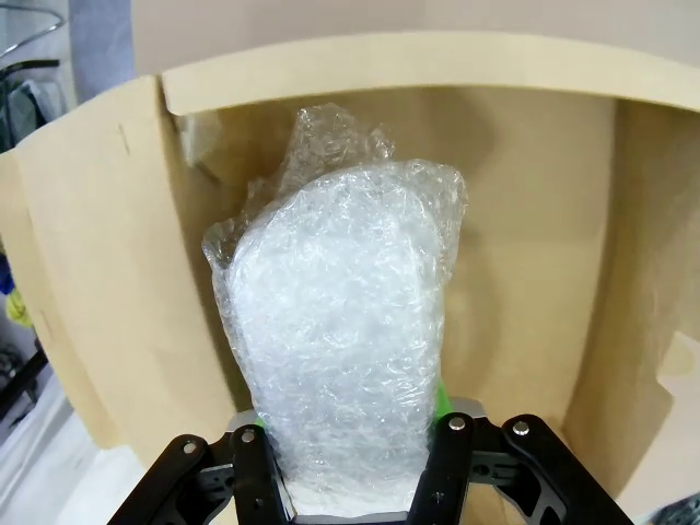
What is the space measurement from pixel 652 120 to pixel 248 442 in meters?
0.195

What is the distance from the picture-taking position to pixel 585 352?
0.217 meters

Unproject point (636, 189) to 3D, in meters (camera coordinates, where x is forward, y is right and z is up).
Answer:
(0.155, 0.136, 0.038)

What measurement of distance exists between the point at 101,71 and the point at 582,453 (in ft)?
4.581

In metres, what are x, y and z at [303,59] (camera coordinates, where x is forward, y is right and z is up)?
(0.085, -0.012, 0.050)

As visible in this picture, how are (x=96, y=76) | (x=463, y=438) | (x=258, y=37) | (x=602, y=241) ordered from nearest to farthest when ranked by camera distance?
1. (x=463, y=438)
2. (x=258, y=37)
3. (x=602, y=241)
4. (x=96, y=76)

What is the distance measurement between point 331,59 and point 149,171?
63 mm

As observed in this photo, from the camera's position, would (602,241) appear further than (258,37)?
Yes

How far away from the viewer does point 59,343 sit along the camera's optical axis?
0.212 m

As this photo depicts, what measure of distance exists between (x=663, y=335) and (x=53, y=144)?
27.6cm

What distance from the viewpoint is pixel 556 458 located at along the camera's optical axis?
0.270 feet

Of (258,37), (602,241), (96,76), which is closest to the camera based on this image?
(258,37)

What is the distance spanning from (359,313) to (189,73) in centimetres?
7.4

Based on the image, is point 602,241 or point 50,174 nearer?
point 50,174

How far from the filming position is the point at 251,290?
9.1 centimetres

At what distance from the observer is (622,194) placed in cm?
16.9

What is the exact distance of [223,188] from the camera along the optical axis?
0.130 meters

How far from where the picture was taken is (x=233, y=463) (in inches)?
3.51

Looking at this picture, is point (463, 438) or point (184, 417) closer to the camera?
point (463, 438)

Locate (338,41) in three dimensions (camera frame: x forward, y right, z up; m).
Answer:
(0.084, -0.003, 0.054)

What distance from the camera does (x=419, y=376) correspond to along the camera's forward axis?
0.097 m

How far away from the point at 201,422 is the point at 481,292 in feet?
0.503

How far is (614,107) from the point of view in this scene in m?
0.158
